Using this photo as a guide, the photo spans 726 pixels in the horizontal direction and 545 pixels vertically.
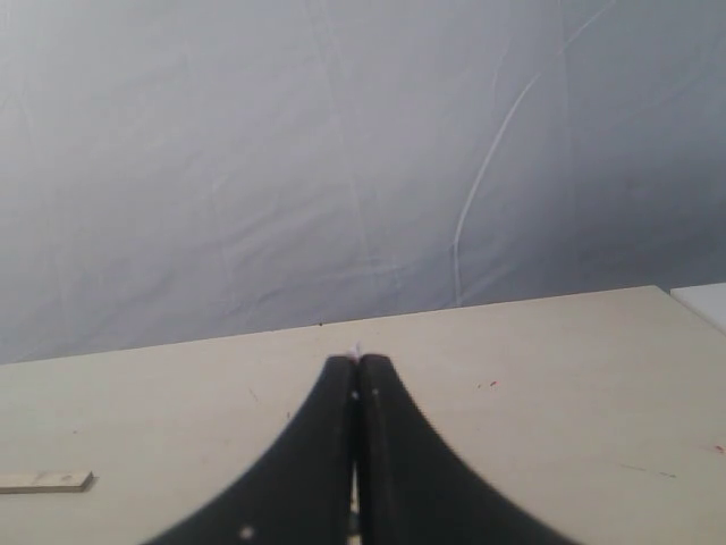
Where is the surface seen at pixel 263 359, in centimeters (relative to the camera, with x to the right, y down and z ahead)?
(-11.4, 12.9, 65.3)

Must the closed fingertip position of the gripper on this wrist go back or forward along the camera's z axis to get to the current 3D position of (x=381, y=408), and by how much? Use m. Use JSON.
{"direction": "back", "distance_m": 0.028}

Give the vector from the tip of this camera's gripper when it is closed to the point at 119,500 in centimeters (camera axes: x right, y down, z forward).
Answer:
(-19.3, 17.0, 33.3)

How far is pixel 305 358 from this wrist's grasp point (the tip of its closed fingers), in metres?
0.536

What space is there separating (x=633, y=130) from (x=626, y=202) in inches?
4.11

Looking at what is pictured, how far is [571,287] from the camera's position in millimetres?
863

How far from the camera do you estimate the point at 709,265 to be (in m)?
0.853

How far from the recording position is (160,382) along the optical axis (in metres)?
0.631

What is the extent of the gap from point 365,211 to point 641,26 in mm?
452

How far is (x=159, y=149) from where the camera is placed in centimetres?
81.2

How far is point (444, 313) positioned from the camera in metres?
0.714

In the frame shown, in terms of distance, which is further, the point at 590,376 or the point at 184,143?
the point at 184,143

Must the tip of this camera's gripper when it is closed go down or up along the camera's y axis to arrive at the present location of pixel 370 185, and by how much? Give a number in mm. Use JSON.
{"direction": "up", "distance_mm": 126}

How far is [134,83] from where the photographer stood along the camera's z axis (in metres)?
0.784

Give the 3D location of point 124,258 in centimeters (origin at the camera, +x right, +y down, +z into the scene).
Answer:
(-36.1, 1.4, 85.7)

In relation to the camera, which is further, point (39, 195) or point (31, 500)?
point (39, 195)

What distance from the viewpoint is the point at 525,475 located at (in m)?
0.428

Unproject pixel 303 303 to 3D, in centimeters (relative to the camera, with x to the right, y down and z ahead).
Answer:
(-9.2, 8.6, 88.2)

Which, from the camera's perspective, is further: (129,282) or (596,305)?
(129,282)

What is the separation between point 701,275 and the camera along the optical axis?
0.856 meters

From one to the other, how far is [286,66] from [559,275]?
0.509 meters

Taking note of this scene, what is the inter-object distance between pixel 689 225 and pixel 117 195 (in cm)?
84.5

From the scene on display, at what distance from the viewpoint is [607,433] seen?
464 millimetres

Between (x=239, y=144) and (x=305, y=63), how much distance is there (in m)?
0.149

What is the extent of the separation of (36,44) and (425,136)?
546 mm

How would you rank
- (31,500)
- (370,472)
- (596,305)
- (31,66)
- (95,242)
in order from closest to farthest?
(370,472)
(31,500)
(596,305)
(31,66)
(95,242)

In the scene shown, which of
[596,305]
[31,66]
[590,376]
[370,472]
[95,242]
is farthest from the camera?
[95,242]
